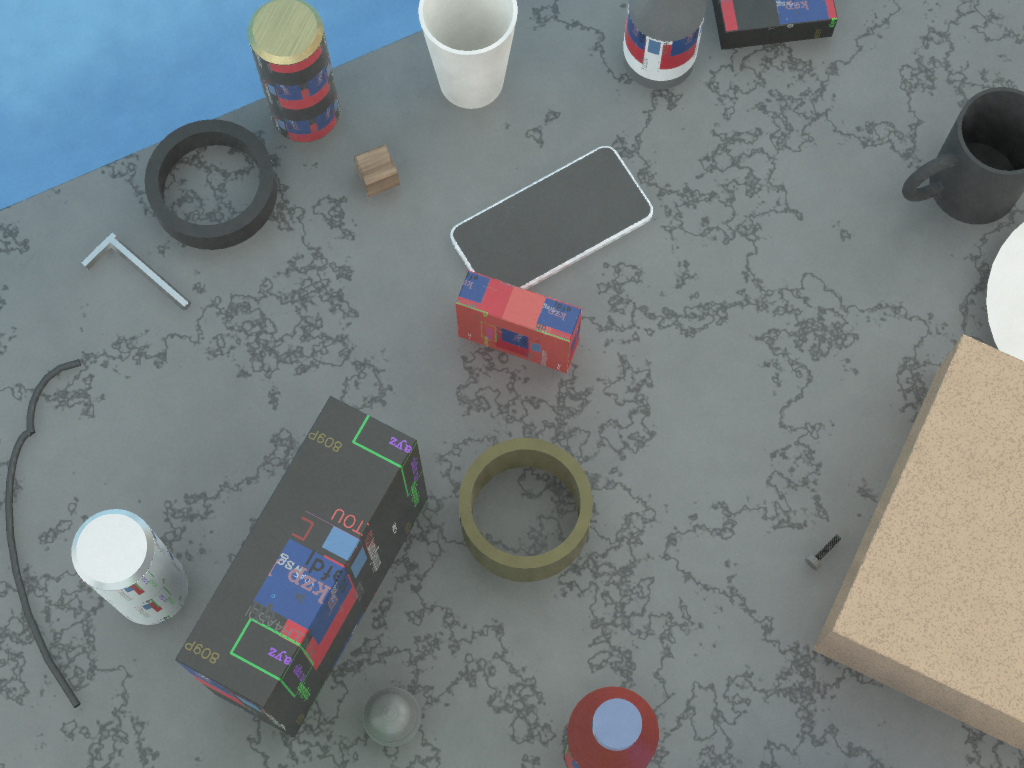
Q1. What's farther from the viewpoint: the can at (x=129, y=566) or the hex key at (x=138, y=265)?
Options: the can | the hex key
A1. the hex key

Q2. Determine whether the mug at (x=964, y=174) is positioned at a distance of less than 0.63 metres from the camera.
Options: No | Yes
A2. No

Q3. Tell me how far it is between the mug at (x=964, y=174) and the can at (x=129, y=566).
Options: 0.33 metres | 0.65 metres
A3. 0.65 metres

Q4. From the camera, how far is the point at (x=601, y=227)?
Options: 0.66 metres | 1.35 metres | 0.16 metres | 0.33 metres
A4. 1.35 metres

